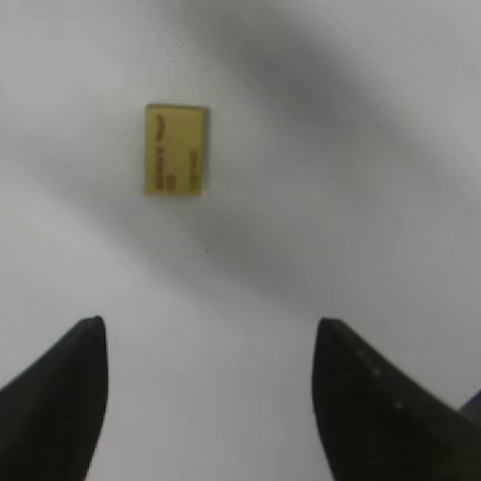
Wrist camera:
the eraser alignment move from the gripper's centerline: 1.1 centimeters left and 3.7 centimeters up
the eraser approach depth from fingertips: 7.5 centimeters
